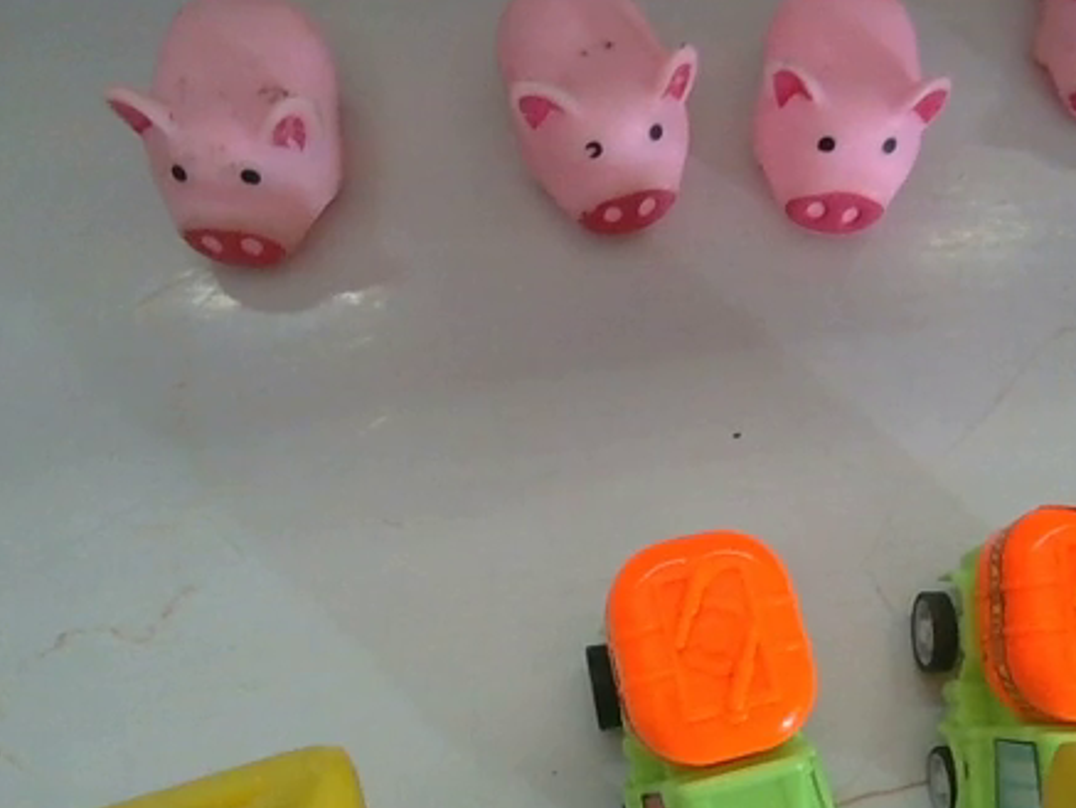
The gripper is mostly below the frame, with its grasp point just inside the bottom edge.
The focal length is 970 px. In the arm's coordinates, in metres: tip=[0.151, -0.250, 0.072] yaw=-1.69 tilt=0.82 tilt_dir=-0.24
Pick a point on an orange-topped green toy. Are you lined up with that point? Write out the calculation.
Orange-topped green toy: pixel (702, 671)
Where the gripper would land if lowered straight down: (672, 797)
Error right in the image: about 0.003 m
Error up in the image: about 0.015 m
Image right, in the arm's axes = (cos(yaw), sin(yaw)) = (cos(-1.69), sin(-1.69)) = (-0.119, -0.993)
Image up, in the arm's axes = (-sin(yaw), cos(yaw)) = (0.993, -0.119)
Move = error right * image right + error up * image up = 0.003 * (-0.119, -0.993) + 0.015 * (0.993, -0.119) = (0.015, -0.005) m
New position = tip + move = (0.151, -0.250) + (0.015, -0.005) = (0.166, -0.255) m
Distance to move = sqrt(0.015^2 + (-0.005)^2) = 0.016 m
Lined up (within 0.02 m)? 0.016 < 0.02, so yes
